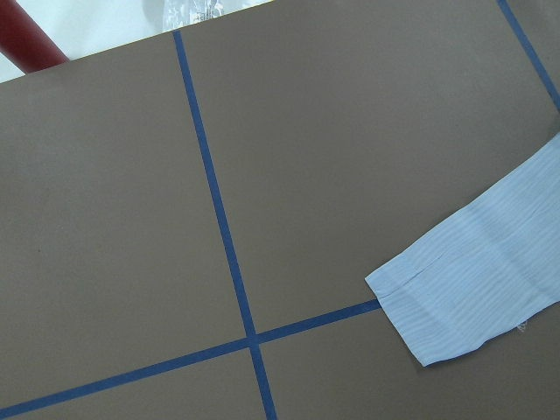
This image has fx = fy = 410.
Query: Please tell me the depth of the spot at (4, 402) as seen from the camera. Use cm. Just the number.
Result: 41.6
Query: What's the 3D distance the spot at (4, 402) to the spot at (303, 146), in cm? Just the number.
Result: 41.6
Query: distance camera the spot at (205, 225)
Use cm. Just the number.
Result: 45.1
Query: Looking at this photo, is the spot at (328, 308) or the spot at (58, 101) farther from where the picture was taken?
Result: spot at (58, 101)
